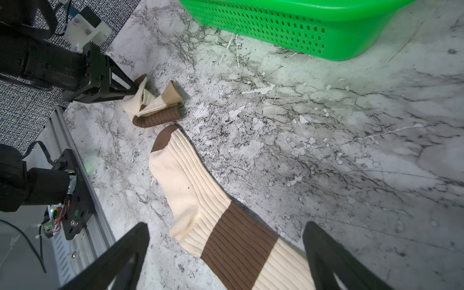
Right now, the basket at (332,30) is 0.190 m from the gripper tips.
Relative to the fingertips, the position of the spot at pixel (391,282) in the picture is lower.
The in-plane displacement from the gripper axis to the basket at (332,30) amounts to 0.101 m right and 0.106 m up.
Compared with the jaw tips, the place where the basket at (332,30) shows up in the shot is higher.
